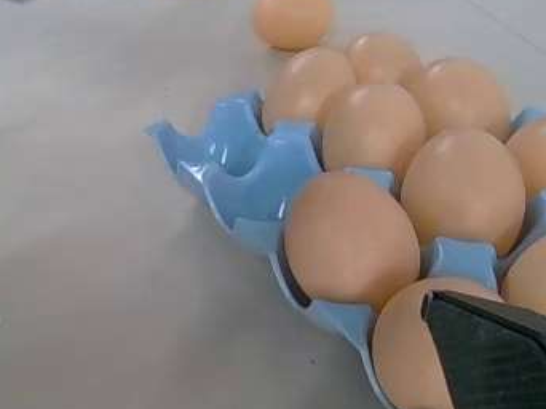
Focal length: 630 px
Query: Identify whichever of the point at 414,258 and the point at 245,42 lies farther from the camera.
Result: the point at 245,42
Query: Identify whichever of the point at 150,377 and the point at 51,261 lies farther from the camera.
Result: the point at 51,261
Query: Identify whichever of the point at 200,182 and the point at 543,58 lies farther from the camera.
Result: the point at 543,58
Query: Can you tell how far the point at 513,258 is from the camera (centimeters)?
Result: 22.0 cm
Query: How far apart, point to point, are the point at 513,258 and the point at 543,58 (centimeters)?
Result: 25.0 cm
